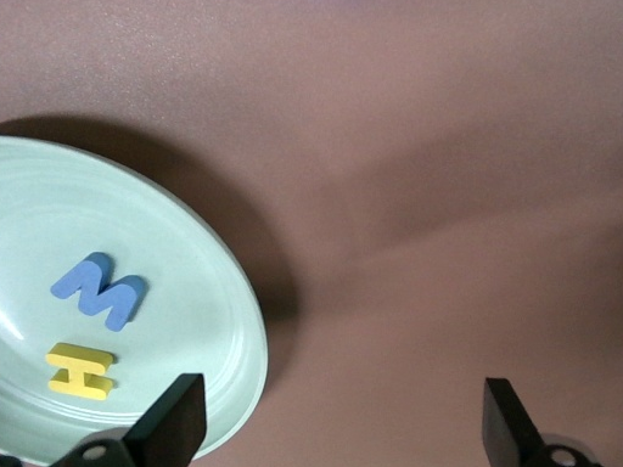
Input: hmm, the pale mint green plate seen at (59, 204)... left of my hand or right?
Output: left
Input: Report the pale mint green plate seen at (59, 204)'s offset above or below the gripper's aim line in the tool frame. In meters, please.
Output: 0.066 meters up
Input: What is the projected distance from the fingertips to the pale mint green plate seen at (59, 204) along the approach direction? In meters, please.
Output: 0.061 meters
